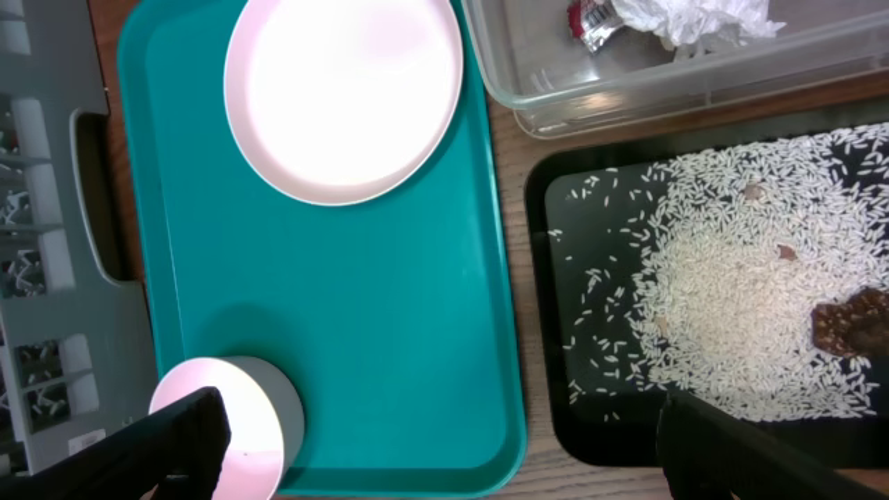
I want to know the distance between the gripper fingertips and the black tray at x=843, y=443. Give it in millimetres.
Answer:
approx. 299 millimetres
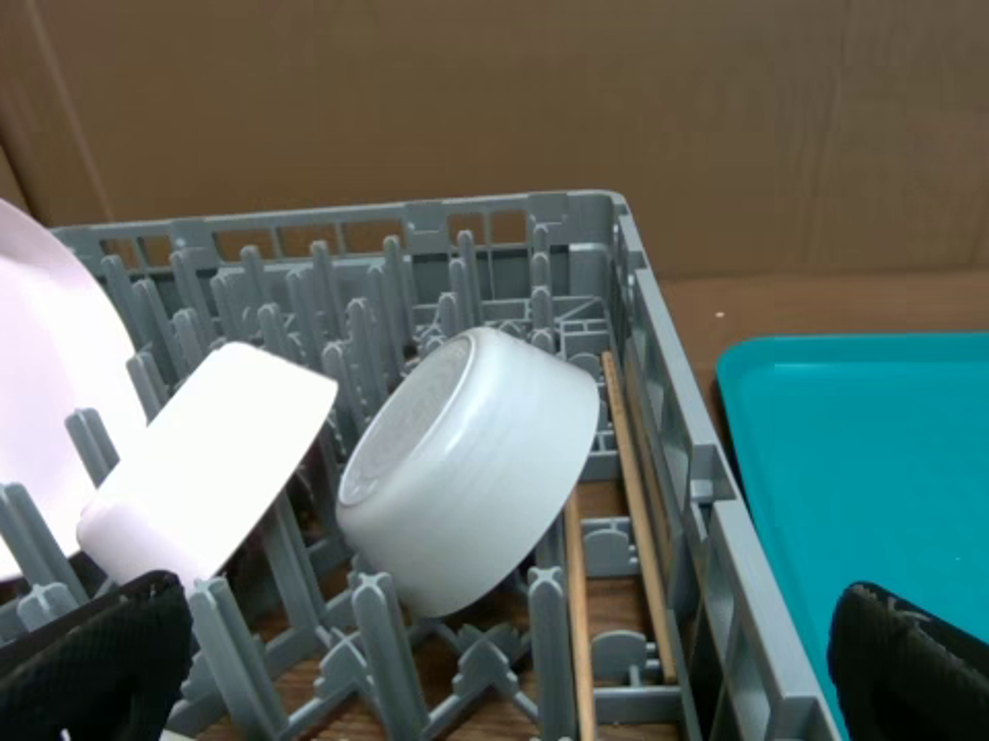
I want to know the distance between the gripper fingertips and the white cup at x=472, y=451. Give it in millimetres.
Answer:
approx. 126 millimetres
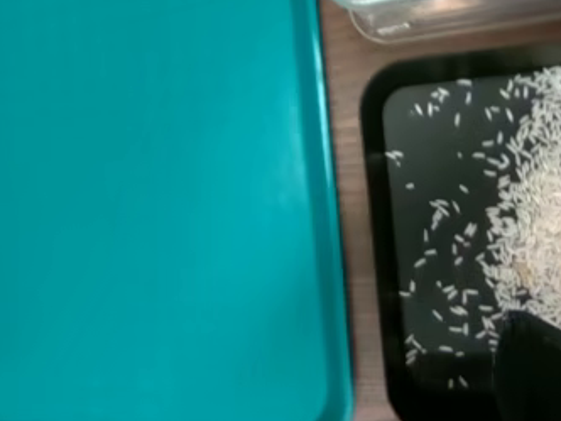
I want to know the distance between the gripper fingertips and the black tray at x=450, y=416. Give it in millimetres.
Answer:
approx. 260 millimetres
